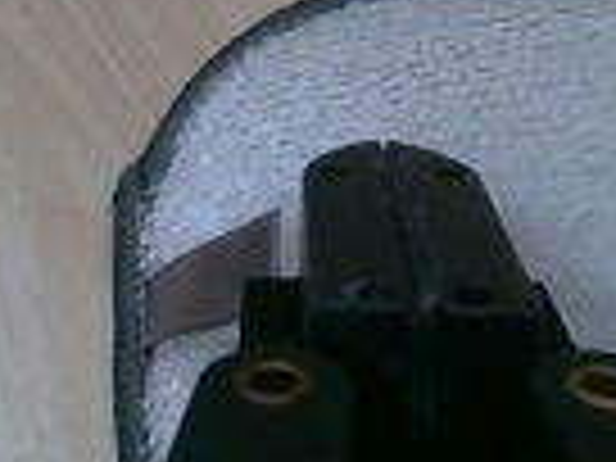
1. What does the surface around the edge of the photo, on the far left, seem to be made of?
It seems to be made of light wood or a wood-look material.
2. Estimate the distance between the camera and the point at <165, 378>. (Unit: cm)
The camera is 13.3 centimeters from the point at <165, 378>.
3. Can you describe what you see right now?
I see a dark gripper over a pale, fuzzy item with a dark border and a brownish tag, lying on a light wood-look surface.
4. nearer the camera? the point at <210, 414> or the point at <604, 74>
The point at <210, 414> is nearer.
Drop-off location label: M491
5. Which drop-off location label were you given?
M491
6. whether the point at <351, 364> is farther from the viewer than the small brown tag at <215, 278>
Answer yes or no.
No
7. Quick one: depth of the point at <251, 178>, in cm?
The camera is 14.2 centimeters from the point at <251, 178>.
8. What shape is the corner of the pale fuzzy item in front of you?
Rounded
